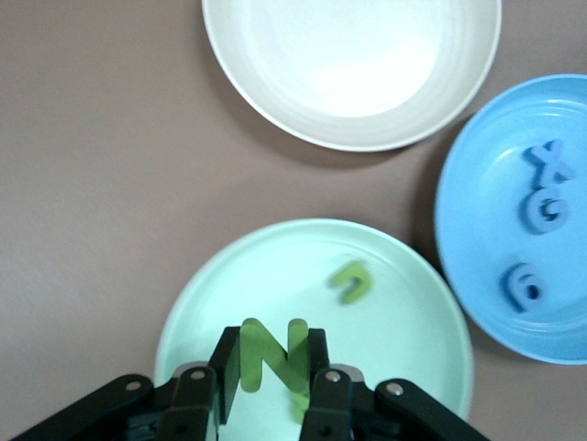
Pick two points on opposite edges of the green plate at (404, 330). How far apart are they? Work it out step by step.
Physical size: about 18.1 cm
Opposite edges: (180, 295), (465, 325)
Apparent size = sqrt((465 - 180)^2 + (325 - 295)^2) = 287 px
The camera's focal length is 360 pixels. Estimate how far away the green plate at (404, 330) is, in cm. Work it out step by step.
Distance = focal length * physical size / apparent size = 360 * 18.1 / 287 = 22.7 cm
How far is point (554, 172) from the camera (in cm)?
25.6
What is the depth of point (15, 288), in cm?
22.9
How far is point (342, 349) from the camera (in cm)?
24.5
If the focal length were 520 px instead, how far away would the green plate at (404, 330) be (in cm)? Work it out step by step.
Distance = focal length * physical size / apparent size = 520 * 18.1 / 287 = 32.8 cm
